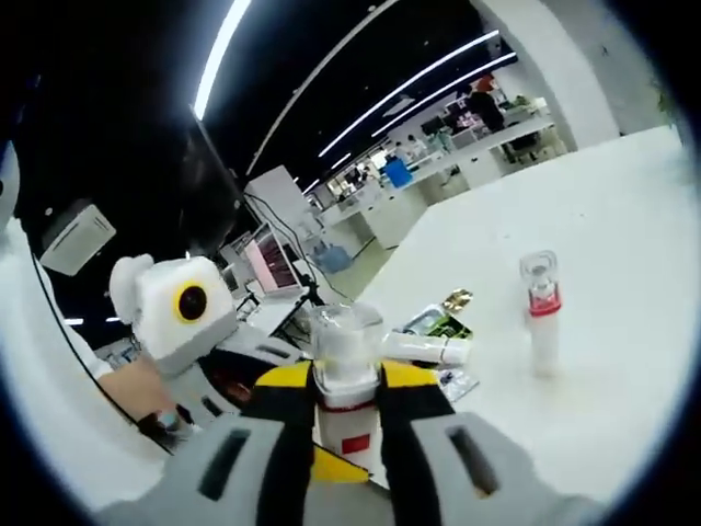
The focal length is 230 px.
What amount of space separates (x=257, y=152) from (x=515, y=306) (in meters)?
4.350

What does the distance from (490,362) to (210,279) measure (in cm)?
35.6

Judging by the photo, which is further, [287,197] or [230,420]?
[287,197]

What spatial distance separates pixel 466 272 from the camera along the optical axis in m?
0.501

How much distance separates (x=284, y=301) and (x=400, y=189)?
2.382 meters

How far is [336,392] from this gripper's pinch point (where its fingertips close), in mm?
41

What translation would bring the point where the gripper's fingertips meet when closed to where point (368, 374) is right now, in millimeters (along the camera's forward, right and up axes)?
(-33, -2, 5)

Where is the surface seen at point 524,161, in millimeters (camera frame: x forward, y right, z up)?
(2361, 2533, 1440)

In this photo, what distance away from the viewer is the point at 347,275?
3.448 m

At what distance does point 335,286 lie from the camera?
337.3 centimetres

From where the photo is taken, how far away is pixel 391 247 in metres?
3.204

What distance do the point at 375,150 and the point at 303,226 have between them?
2.614m

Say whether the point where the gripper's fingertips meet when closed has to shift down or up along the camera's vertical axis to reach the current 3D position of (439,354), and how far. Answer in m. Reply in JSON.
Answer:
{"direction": "down", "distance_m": 0.092}

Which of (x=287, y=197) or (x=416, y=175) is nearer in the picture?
(x=416, y=175)

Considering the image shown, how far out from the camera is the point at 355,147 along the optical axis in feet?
17.389

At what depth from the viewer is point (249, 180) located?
4498mm

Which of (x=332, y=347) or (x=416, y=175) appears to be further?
(x=416, y=175)

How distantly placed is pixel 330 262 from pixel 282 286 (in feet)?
10.075

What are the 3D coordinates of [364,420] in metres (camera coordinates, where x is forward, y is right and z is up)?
(0.096, 0.008, -0.080)

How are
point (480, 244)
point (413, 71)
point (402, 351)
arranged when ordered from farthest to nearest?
point (413, 71)
point (480, 244)
point (402, 351)

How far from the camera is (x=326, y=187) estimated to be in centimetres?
548.1

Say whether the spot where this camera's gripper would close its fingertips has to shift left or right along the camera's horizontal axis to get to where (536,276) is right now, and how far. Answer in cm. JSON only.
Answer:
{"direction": "right", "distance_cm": 15.5}

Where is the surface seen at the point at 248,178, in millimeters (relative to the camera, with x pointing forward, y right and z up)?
(4437, -2183, 1813)

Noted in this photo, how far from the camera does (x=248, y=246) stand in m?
0.843

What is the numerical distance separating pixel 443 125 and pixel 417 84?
51.97 inches

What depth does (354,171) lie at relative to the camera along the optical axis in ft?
17.296

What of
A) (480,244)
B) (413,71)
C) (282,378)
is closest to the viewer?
(282,378)
